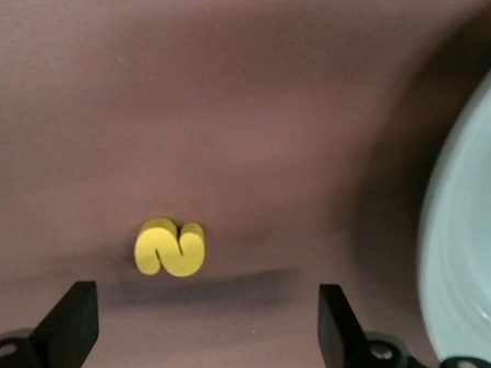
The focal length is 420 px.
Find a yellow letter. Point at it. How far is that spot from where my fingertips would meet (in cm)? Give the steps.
Where the fingertips would meet: at (211, 297), depth ≈ 16.4 cm
Yellow letter: at (160, 246), depth ≈ 14.9 cm
Forward = object depth - fingertip depth = 14.9 - 16.4 = -1.5 cm
Right of the fingertips ≈ -1.7 cm
Down from the fingertips ≈ -2.3 cm
Total distance = √(forward² + right² + down²) = √((-1.5)² + (-1.7)² + (-2.3)²) = 3.2 cm
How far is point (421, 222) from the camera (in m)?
0.137
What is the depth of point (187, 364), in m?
0.178
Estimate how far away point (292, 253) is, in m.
0.162
